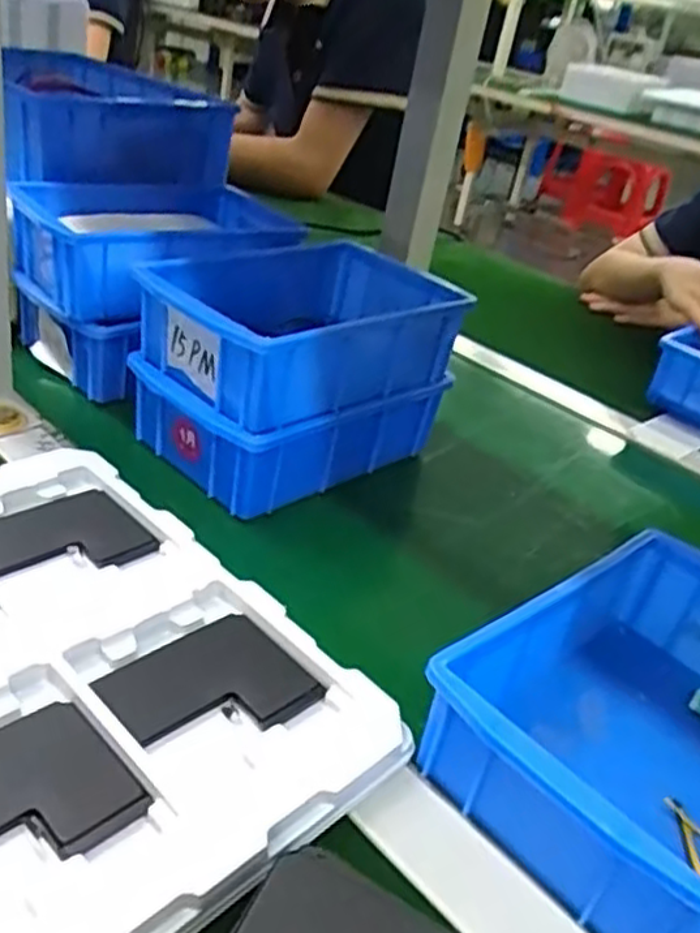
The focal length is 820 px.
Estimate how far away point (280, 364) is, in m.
0.521
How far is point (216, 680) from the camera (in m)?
0.377
